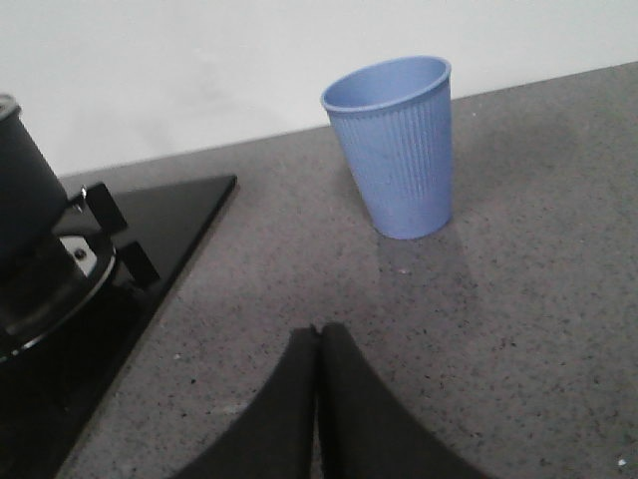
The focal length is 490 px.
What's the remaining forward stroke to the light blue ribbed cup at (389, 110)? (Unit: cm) 17.8 cm
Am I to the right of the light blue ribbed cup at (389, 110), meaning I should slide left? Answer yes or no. no
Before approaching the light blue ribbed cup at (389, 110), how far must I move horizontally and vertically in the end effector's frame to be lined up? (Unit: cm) right by 3.9 cm / up by 3.7 cm
